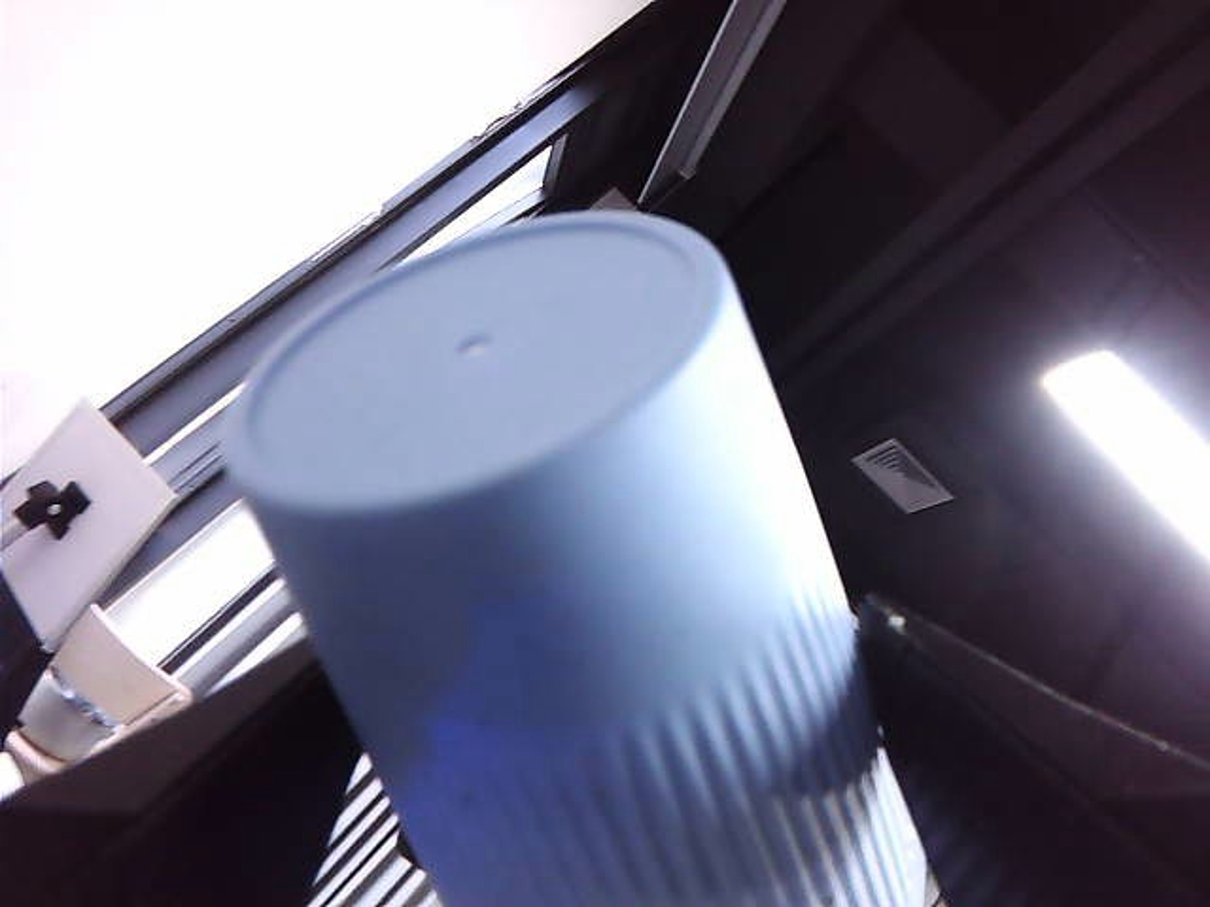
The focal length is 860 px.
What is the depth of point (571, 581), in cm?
8.3
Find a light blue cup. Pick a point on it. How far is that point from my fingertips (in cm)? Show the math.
Where the fingertips would meet: pixel (618, 628), depth: about 13.3 cm
Light blue cup: pixel (518, 473), depth: about 8.0 cm
Forward = object depth - fingertip depth = 8.0 - 13.3 = -5.3 cm
Right of the fingertips: about -0.9 cm
Down from the fingertips: about -2.5 cm
Straight-line distance = sqrt(forward^2 + right^2 + down^2) = sqrt((-5.3)^2 + (-0.9)^2 + (-2.5)^2) = 5.9 cm
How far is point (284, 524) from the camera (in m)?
0.085
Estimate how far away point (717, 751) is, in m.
0.092
